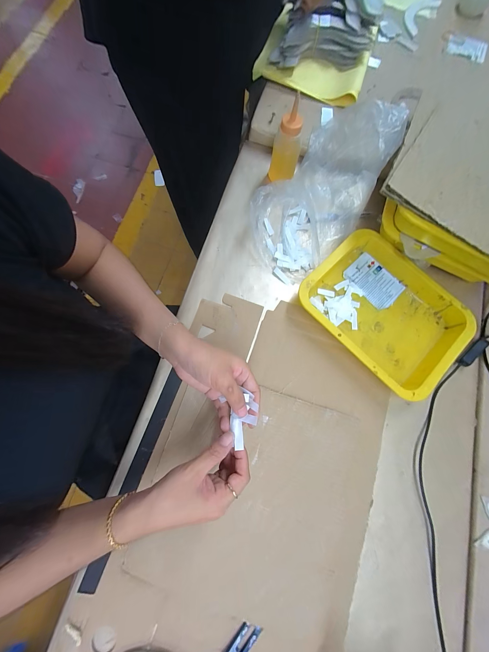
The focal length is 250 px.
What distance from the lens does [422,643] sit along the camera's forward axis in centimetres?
31.9

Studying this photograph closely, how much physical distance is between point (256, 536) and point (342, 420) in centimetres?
20.6

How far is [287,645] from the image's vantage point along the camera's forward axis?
318mm

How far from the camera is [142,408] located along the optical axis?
0.39 m

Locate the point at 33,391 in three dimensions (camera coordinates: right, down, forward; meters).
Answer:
(-0.164, 0.051, 0.191)

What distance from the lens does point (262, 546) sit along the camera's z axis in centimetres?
33.8

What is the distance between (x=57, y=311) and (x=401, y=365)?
47.8 cm

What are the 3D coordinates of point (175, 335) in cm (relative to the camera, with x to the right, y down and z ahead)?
(-8.3, 1.2, 29.7)

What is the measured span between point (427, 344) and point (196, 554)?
48.3cm

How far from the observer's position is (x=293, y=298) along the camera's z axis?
44.1cm

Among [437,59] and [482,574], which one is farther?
[437,59]

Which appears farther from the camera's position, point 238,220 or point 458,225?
point 238,220

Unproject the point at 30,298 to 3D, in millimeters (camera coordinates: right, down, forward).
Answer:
(-157, -20, 179)

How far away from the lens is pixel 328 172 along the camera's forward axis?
43.8 cm

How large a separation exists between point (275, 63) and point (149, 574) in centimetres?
90.8

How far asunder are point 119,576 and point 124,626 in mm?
60

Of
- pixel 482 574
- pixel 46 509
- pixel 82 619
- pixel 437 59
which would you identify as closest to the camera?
pixel 46 509

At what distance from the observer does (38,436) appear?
7.96 inches

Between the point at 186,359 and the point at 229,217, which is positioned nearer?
the point at 186,359

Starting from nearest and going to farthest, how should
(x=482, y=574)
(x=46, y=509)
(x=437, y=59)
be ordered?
(x=46, y=509) → (x=482, y=574) → (x=437, y=59)

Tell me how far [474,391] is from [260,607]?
0.46 meters

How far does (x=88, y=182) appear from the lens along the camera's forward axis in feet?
4.27

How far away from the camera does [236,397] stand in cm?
28.6
